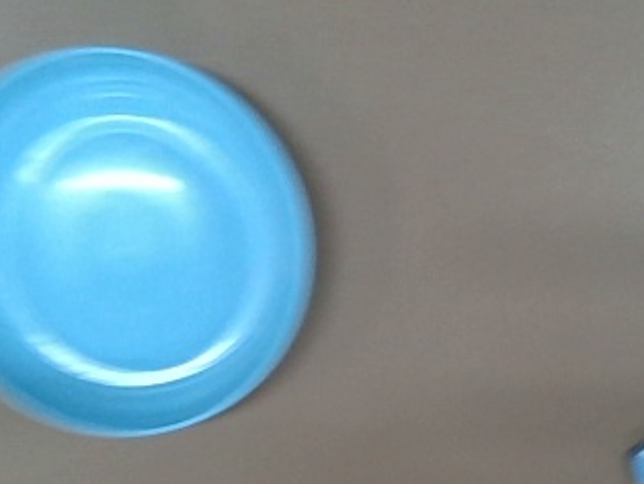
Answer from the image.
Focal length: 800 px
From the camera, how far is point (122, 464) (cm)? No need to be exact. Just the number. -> 46
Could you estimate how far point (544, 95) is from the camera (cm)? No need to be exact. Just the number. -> 42
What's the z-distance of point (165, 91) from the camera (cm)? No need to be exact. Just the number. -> 43
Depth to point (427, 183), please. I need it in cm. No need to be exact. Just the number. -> 43
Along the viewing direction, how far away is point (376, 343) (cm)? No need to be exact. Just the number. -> 44
